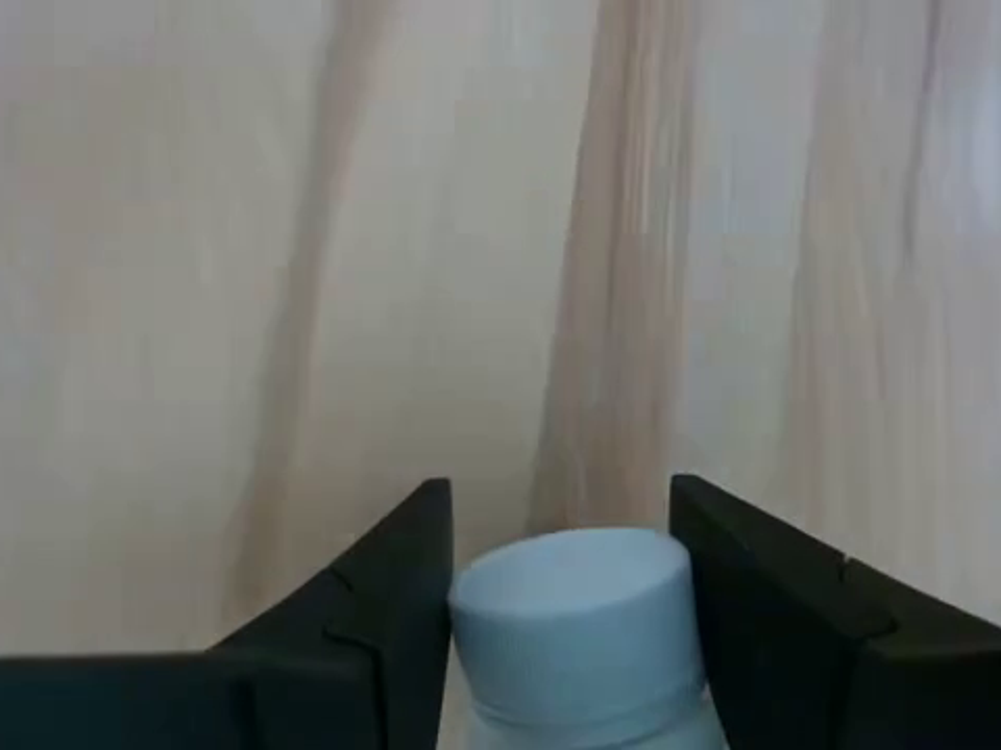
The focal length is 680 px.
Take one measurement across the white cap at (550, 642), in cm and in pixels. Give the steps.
Real size ~ 3.0 cm
Edge pixels: (460, 654), (696, 624)
Size in the image = sqrt((696 - 460)**2 + (654 - 624)**2) = 238 px
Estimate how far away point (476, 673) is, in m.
0.08
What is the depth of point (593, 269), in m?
0.12
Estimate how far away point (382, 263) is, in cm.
10.7
